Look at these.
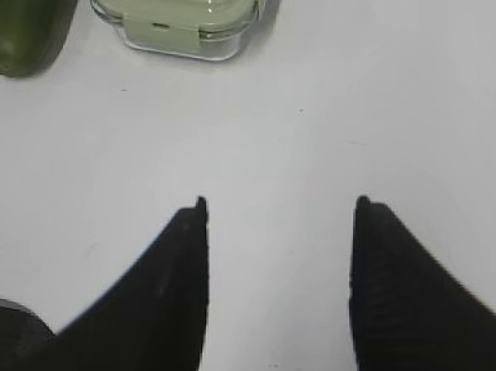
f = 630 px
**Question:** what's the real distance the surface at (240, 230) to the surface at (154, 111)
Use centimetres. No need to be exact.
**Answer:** 10cm.

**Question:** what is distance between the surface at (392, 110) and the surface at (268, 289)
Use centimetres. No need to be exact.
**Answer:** 14cm.

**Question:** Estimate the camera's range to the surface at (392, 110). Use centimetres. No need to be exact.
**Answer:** 40cm.

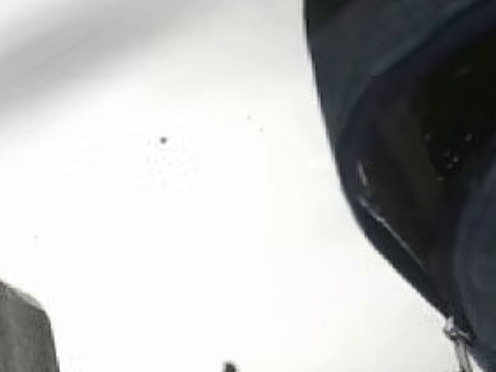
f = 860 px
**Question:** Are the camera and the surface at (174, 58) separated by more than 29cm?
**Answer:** Yes.

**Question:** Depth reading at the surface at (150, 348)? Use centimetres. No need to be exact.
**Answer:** 37cm.

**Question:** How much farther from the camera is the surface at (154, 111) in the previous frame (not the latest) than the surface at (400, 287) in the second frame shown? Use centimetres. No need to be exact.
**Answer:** 7cm.

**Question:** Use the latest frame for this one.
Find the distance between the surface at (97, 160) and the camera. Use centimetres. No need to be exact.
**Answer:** 47cm.

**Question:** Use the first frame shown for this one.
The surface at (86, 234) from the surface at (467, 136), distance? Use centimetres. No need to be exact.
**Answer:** 24cm.

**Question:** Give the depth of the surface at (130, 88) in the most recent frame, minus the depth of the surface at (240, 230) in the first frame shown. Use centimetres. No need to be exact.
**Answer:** 14cm.

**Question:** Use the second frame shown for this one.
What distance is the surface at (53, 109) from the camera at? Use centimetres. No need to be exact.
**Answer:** 53cm.

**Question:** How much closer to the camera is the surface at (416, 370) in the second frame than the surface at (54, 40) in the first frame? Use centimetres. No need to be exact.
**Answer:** 12cm.

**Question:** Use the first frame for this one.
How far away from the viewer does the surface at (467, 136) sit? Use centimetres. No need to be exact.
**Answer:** 39cm.

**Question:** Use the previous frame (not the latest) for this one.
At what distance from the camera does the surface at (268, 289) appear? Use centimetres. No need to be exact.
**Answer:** 35cm.

